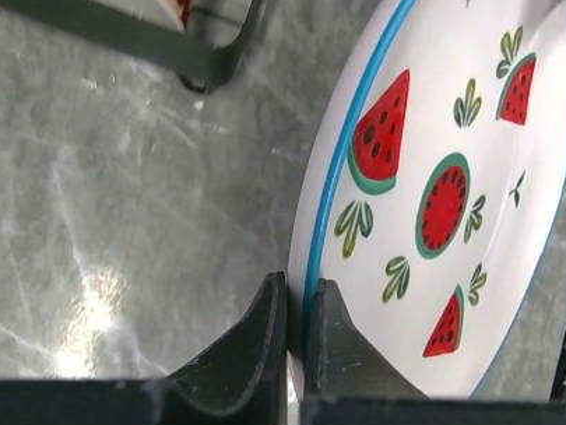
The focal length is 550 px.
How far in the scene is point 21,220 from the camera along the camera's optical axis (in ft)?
0.92

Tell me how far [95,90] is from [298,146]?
0.11 meters

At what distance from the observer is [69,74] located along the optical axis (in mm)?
289

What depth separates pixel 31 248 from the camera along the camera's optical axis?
279mm

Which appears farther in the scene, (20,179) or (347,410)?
(20,179)

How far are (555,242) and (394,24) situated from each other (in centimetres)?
25.5

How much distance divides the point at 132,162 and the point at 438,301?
0.17 metres

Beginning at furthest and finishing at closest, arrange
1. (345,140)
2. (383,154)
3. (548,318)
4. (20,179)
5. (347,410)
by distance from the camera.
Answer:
(548,318), (20,179), (383,154), (345,140), (347,410)

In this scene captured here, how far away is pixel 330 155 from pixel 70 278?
0.19m

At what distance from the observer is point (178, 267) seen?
0.29 m

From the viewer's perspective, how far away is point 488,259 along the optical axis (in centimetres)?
26.0

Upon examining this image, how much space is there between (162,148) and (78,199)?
1.92 inches

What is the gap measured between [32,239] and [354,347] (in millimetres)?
230

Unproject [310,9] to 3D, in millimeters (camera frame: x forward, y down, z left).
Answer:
(315, -116, -16)

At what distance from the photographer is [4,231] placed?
0.28 metres

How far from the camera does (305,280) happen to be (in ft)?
0.44

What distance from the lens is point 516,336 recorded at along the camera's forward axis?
0.32 meters

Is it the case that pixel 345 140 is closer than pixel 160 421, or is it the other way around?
pixel 160 421

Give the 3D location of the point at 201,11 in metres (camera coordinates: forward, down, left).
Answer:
(0.303, -0.108, 0.043)

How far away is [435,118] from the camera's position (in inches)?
7.10

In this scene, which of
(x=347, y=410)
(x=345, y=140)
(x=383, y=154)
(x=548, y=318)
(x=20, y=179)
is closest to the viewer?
(x=347, y=410)

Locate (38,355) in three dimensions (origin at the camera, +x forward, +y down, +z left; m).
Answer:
(0.276, 0.070, 0.119)

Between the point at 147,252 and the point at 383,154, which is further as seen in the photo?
the point at 147,252
